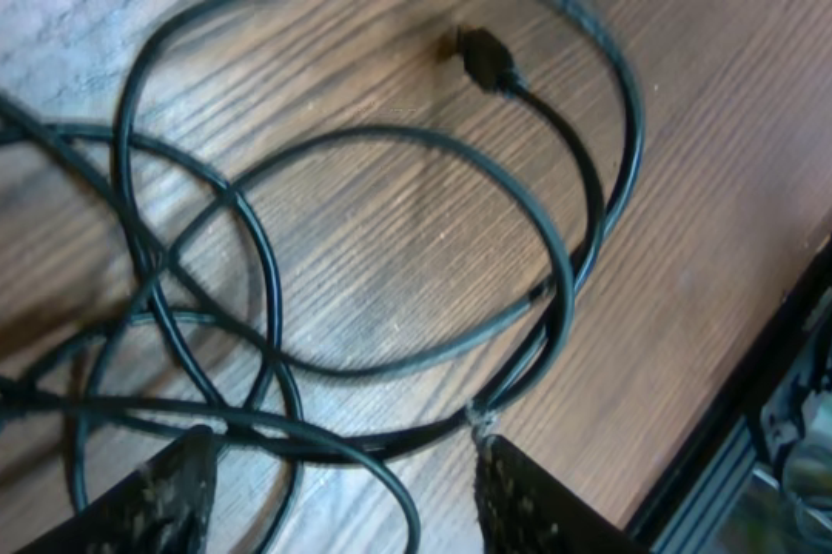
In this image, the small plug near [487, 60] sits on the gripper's right.
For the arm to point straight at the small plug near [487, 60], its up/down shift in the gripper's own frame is 0.06m up.
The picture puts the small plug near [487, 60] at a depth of 0.18m.
